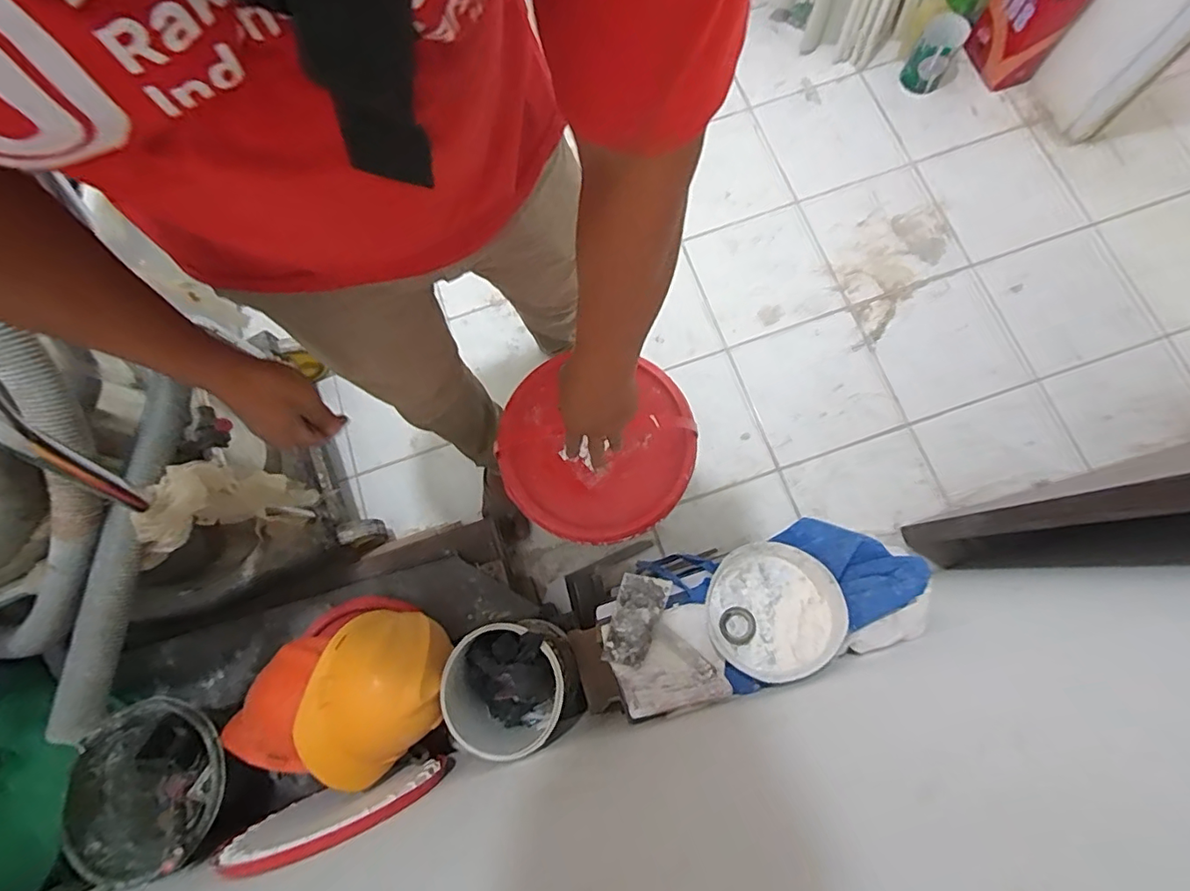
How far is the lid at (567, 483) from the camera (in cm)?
84.7
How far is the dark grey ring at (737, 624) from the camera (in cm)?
74.3
